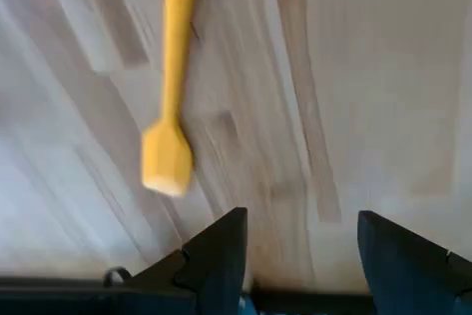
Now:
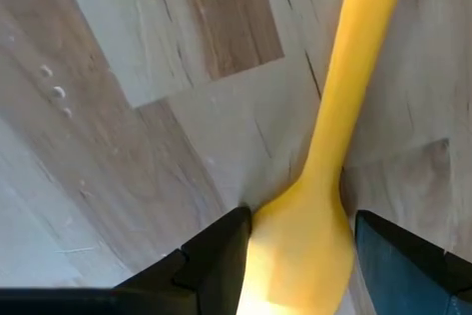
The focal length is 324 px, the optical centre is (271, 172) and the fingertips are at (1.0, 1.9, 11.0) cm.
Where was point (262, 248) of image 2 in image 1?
[153, 146]
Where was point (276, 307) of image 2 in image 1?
[160, 175]
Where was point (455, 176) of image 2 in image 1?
[239, 132]
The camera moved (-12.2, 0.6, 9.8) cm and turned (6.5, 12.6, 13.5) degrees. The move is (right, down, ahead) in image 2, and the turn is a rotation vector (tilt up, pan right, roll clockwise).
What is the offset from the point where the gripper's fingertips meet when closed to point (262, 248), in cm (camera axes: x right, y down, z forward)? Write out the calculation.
In image 1: (153, 146)
Lens distortion: small
Corrected for the turn = (153, 146) rotated by (-6.5, -12.6, -13.5) degrees = (65, 222)
Shift in x = 65 - 262 = -197 px
Pixels from centre = 65 - 271 = -206 px
Depth = (focal length * move right - pixels from centre * move ahead) / shift = (324 * (-12.2) - (-206) * 9.8) / (-197) = (-3952.8 - (-2018.8)) / (-197) = -1934 / (-197) = 9.8 cm
Right of the camera = (x - centre x) * depth / focal length = (262 - 271) * 9.8 / 324 = -0.3 cm
Down from the camera = (y - centre y) * depth / focal length = (248 - 172) * 9.8 / 324 = 2.3 cm
From the fingertips = (right, down, depth) - fingertips = (-0.3, 2.3, 9.8) - (1.0, 1.9, 11.0) = (-1.3, 0.4, -1.2) cm
Is that point where the fingertips would close? yes
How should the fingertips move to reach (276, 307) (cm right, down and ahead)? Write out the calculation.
In image 1: (160, 175)
Lens distortion: small
Corrected for the turn = (160, 175) rotated by (-6.5, -12.6, -13.5) degrees = (80, 252)
Shift in x = 80 - 276 = -196 px
Pixels from centre = 80 - 271 = -191 px
Depth = (focal length * move right - pixels from centre * move ahead) / shift = (324 * (-12.2) - (-191) * 9.8) / (-196) = (-3952.8 - (-1871.8)) / (-196) = -2081 / (-196) = 10.6 cm
Right of the camera = (x - centre x) * depth / focal length = (276 - 271) * 10.6 / 324 = 0.2 cm
Down from the camera = (y - centre y) * depth / focal length = (307 - 172) * 10.6 / 324 = 4.4 cm
From the fingertips = (right, down, depth) - fingertips = (0.2, 4.4, 10.6) - (1.0, 1.9, 11.0) = (-0.8, 2.5, -0.4) cm
Is that point where the fingertips would close? no
